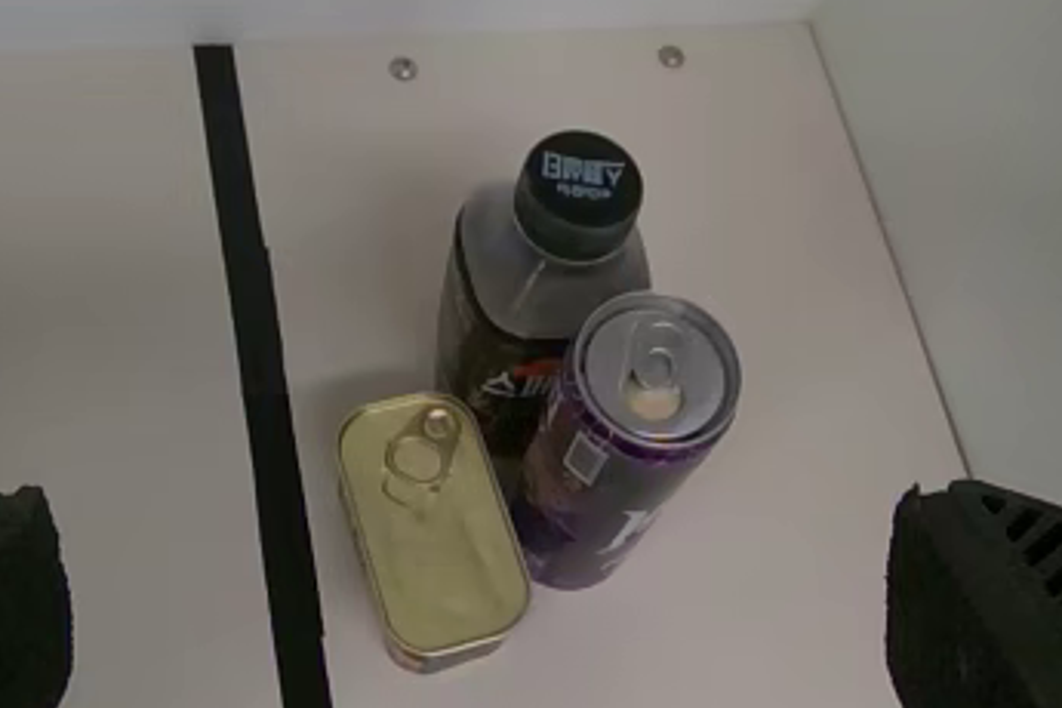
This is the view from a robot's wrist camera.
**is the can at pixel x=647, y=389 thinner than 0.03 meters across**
No

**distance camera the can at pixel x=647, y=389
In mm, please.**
378 millimeters.

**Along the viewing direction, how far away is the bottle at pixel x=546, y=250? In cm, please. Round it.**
The bottle at pixel x=546, y=250 sits about 39 centimeters away.

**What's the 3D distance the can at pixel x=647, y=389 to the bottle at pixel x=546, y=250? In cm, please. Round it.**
Best guess: 6 centimeters.

